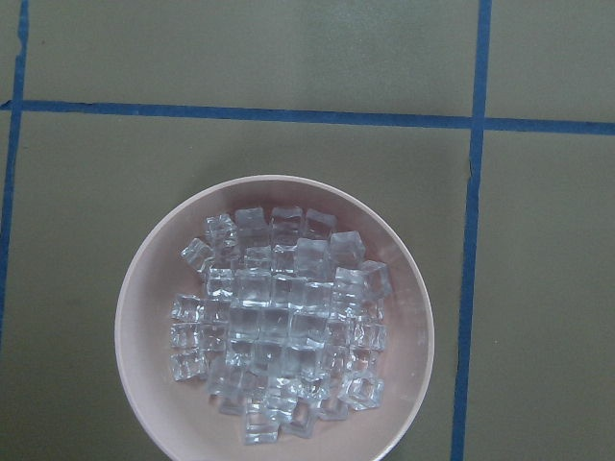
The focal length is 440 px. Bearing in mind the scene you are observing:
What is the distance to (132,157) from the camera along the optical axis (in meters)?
0.39

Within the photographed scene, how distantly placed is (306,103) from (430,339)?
219 mm

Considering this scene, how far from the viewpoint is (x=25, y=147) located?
1.316 feet

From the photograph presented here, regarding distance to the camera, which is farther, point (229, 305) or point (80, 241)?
point (80, 241)

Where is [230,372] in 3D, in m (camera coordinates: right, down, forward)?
(-0.058, 0.106, 0.329)

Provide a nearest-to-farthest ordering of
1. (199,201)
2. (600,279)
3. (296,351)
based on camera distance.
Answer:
(199,201) → (296,351) → (600,279)

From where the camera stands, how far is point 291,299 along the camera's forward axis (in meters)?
0.33

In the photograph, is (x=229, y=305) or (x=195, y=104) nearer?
(x=229, y=305)

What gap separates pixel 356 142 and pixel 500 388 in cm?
23.3

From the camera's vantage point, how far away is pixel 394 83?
0.37 metres

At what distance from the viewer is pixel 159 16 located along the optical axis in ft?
1.29

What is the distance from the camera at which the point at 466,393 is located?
0.36 metres

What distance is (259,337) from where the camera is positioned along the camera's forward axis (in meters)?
0.33

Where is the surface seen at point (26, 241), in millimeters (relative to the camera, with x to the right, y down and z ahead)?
(-254, 11, 400)

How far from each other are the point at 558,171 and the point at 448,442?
0.24 m

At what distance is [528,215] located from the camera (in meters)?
0.36

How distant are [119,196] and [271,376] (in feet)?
0.68

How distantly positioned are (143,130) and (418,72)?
24.2 centimetres

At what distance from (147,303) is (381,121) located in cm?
23.4

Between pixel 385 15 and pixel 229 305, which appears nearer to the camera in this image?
pixel 229 305

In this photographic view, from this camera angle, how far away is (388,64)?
14.71 inches

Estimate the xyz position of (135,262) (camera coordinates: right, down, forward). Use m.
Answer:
(-0.112, 0.022, 0.289)

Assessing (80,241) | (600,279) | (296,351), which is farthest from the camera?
(80,241)
